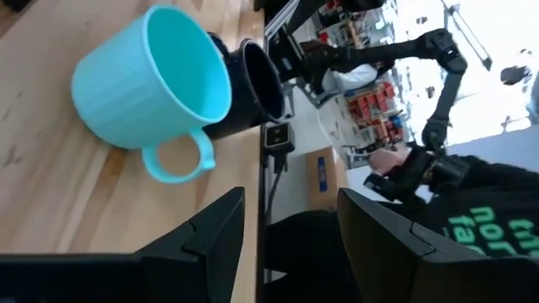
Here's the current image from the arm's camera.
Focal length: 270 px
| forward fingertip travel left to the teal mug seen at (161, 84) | 7.0 centimeters |
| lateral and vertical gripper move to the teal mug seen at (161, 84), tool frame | left by 7.6 centimeters; up by 3.9 centimeters |
